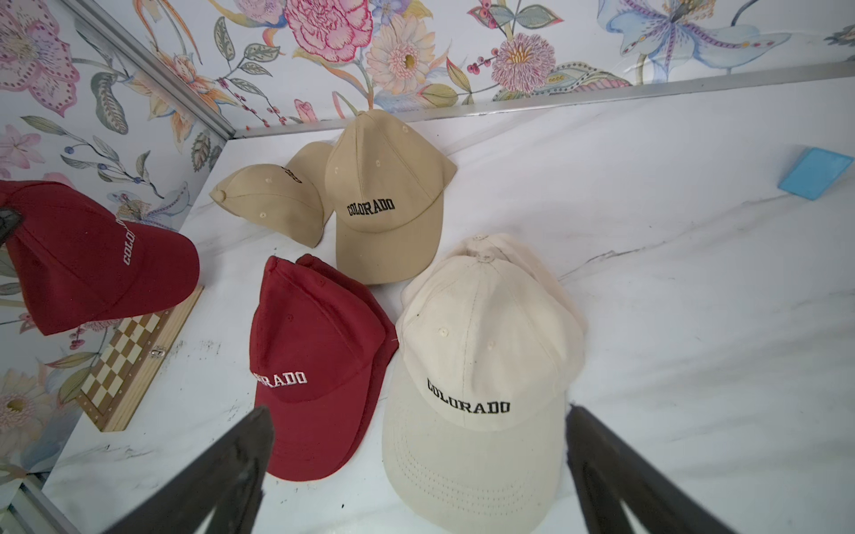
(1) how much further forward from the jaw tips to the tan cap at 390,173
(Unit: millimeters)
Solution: approximately 346 millimeters
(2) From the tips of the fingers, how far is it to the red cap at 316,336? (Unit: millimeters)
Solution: approximately 248 millimeters
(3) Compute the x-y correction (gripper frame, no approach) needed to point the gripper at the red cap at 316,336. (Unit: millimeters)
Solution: 109 millimeters to the left, 124 millimeters down
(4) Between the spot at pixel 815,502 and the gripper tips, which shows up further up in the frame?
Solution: the gripper tips
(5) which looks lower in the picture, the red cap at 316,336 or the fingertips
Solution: the fingertips
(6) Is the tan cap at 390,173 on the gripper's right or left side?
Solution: left
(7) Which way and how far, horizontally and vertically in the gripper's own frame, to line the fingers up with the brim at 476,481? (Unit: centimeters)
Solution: 5.2 centimeters to the right, 20.0 centimeters down
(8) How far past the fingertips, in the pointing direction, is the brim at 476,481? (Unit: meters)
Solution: approximately 0.093 meters
